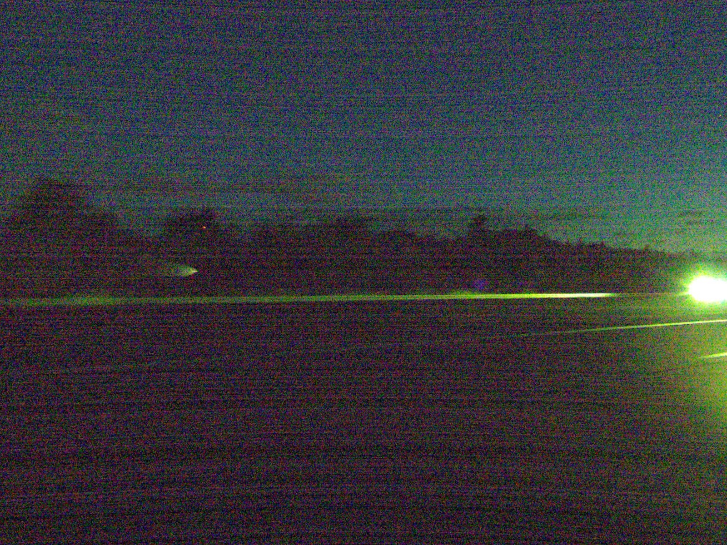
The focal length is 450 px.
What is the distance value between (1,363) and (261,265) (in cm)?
2711

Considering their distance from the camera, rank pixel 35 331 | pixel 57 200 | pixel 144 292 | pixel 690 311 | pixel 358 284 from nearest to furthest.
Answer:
pixel 35 331 → pixel 690 311 → pixel 144 292 → pixel 358 284 → pixel 57 200

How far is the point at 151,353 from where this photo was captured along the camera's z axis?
26.1ft

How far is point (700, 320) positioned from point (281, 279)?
24603 mm

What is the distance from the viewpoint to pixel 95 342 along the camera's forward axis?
8.45 meters

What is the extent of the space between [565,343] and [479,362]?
346 centimetres

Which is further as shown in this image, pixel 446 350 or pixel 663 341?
pixel 663 341

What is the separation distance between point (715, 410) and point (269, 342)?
24.0 ft

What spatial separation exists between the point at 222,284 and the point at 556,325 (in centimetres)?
2304

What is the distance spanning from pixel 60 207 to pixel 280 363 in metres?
76.9

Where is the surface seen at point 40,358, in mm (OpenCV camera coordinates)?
(-5317, 1362, 7328)

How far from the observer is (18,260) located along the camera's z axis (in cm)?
2885

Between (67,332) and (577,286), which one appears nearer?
(67,332)

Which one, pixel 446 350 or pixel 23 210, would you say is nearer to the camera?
pixel 446 350

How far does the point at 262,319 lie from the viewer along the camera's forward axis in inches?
405

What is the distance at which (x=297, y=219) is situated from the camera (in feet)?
118

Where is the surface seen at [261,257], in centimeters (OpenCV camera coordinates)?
(-766, -105, 3368)

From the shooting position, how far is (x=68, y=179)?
6814 cm

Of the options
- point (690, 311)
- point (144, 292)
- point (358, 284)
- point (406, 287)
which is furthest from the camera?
point (406, 287)

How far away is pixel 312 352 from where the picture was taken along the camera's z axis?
27.2 ft

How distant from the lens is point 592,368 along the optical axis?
284 inches

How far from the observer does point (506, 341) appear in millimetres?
10108

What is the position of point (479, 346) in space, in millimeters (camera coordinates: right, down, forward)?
(2416, 1477, 9303)
